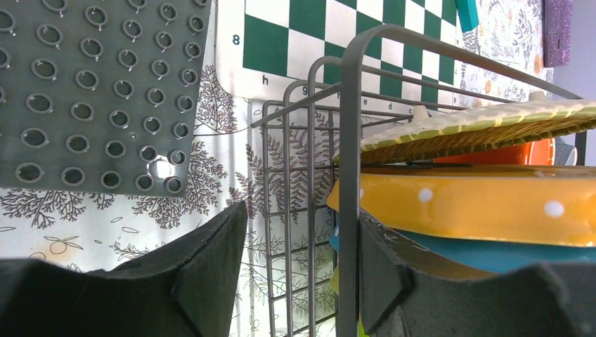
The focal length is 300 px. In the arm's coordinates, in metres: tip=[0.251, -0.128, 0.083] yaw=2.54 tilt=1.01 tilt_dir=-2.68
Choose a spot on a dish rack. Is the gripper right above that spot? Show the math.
Dish rack: pixel (360, 235)
Going straight down, the gripper lands at: (229, 195)
Error right in the image ≈ 0.001 m
Error up in the image ≈ -0.004 m
Image right, in the arm's axes = (cos(yaw), sin(yaw)) = (cos(2.54), sin(2.54)) = (-0.824, 0.566)
Image up, in the arm's axes = (-sin(yaw), cos(yaw)) = (-0.566, -0.824)
Move = error right × image right + error up × image up = 0.001 × (-0.824, 0.566) + (-0.004) × (-0.566, -0.824) = (0.001, 0.004) m
Target = tip + move = (0.251, -0.128) + (0.001, 0.004) = (0.252, -0.124) m
Distance to move = √(0.001² + 0.004²) = 0.004 m
Lined up (within 0.02 m)? 0.004 < 0.02, so yes
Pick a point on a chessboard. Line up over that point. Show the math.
Chessboard: pixel (276, 33)
Going straight down, the gripper lands at: (229, 195)
Error right in the image ≈ 0.034 m
Error up in the image ≈ 0.118 m
Image right, in the arm's axes = (cos(yaw), sin(yaw)) = (cos(2.54), sin(2.54)) = (-0.824, 0.566)
Image up, in the arm's axes = (-sin(yaw), cos(yaw)) = (-0.566, -0.824)
Move = error right × image right + error up × image up = 0.034 × (-0.824, 0.566) + 0.118 × (-0.566, -0.824) = (-0.095, -0.078) m
Target = tip + move = (0.251, -0.128) + (-0.095, -0.078) = (0.156, -0.206) m
Distance to move = √((-0.095)² + (-0.078)²) = 0.123 m
Lined up before the move (within 0.02 m)? 0.123 ≥ 0.02, so no
